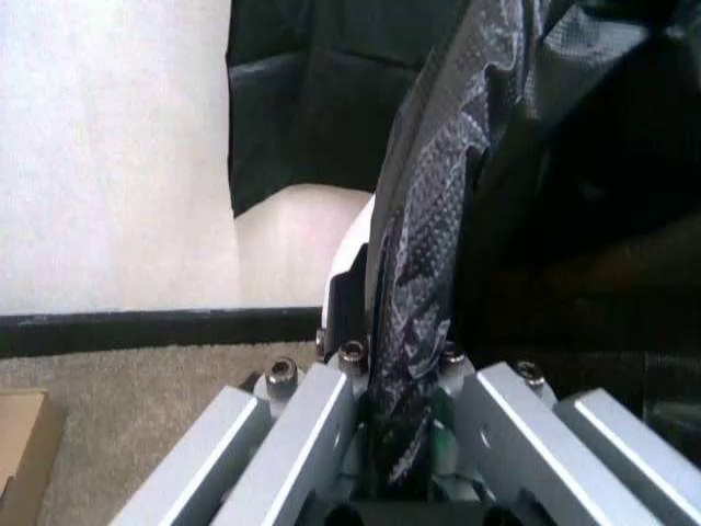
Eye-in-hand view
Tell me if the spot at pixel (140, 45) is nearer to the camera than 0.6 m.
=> yes
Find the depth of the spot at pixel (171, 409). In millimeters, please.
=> ~440 mm
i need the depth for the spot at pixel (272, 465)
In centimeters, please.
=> ~6.3 cm
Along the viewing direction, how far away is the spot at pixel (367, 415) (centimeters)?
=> ~9.0 cm
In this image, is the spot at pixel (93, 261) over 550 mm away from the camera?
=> no
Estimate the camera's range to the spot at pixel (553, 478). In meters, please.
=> ~0.060 m
